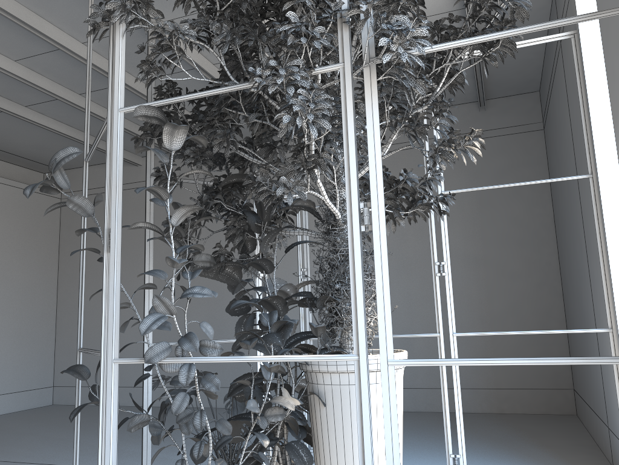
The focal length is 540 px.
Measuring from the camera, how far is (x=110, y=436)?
2.21m

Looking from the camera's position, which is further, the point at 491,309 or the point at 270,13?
the point at 491,309

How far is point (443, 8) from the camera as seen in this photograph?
5396 mm

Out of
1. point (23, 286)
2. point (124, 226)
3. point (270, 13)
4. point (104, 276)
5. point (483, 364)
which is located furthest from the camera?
point (23, 286)

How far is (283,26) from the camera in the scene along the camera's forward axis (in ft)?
6.63

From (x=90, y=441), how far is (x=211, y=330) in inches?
193

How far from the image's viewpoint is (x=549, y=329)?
6996mm

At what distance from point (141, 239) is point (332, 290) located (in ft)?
24.0

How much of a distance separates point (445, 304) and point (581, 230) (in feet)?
9.41

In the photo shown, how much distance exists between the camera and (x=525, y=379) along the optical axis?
276 inches

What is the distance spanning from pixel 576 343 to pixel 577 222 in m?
1.76

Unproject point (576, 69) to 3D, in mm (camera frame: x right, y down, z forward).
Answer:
(2041, -1246, 4100)

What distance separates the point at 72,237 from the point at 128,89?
4.43 m

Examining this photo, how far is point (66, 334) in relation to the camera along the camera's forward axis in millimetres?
9692

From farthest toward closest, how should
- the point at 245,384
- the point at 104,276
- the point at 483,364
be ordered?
1. the point at 245,384
2. the point at 104,276
3. the point at 483,364

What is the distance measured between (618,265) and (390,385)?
8.72 feet

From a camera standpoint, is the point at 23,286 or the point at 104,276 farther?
the point at 23,286

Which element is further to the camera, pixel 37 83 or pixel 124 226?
pixel 37 83

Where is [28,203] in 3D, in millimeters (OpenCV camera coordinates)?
(-4971, -519, 9491)

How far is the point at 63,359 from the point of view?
31.6ft

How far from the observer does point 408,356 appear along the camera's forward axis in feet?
24.8

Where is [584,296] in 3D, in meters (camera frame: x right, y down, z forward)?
(2.61, 0.61, 5.08)

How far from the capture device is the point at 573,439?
5.45 meters
